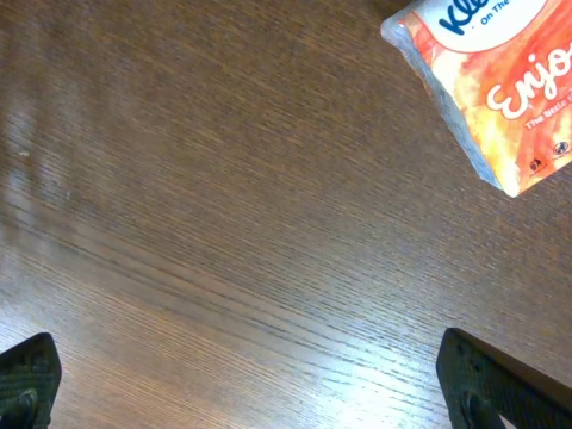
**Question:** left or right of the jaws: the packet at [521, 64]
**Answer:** right

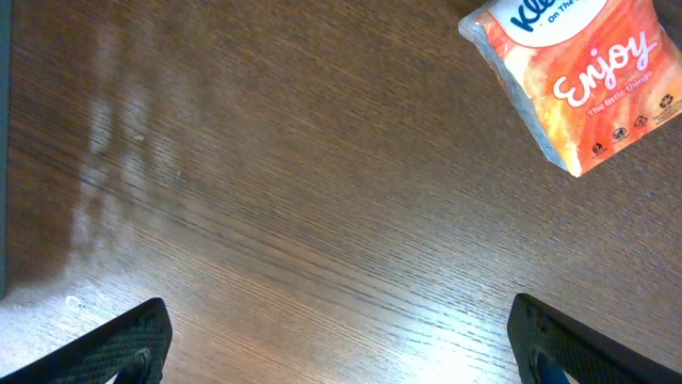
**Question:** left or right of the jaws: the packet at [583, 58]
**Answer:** right

